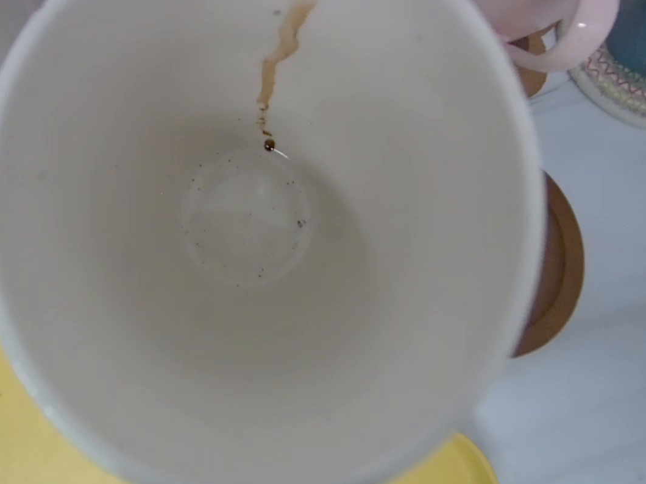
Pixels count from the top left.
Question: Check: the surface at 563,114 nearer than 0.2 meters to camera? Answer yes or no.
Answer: no

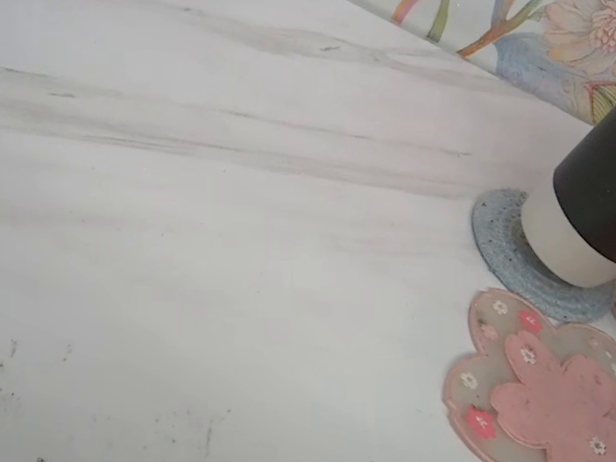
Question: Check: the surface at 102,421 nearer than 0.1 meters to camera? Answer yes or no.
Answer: no

